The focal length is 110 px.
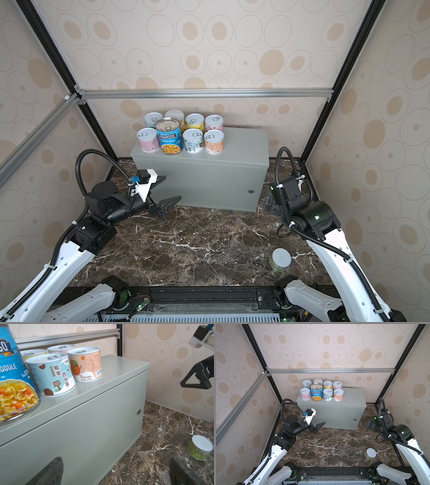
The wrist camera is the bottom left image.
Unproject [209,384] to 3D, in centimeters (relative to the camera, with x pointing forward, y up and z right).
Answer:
(24.7, 4.6, 25.8)

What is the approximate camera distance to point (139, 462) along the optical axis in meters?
0.452

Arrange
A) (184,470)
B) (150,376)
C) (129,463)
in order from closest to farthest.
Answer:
(184,470)
(129,463)
(150,376)

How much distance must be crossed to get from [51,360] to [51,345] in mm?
389

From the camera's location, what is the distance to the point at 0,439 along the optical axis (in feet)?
0.533

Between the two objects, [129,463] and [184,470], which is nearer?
[184,470]

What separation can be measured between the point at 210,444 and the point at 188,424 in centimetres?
17.9

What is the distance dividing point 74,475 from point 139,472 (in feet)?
0.831

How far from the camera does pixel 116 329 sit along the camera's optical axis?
727 millimetres

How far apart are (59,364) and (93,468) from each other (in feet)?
0.992

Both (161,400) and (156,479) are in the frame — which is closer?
(156,479)

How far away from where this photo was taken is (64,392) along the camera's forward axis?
0.225 m

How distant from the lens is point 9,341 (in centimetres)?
14.9

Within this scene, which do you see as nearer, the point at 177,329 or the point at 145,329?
the point at 177,329

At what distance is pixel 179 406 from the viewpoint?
2.356ft

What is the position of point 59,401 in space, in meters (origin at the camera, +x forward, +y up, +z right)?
(0.205, 0.005, -0.085)

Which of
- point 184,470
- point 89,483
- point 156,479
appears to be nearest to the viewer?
point 184,470

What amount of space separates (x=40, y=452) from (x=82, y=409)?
103 mm

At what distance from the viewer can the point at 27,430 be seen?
18.0 cm

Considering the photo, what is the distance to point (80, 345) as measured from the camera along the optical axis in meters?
0.606

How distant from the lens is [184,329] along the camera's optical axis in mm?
528

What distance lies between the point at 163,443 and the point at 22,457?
0.527m

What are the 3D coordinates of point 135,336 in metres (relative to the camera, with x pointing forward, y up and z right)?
(0.720, 0.438, 0.203)
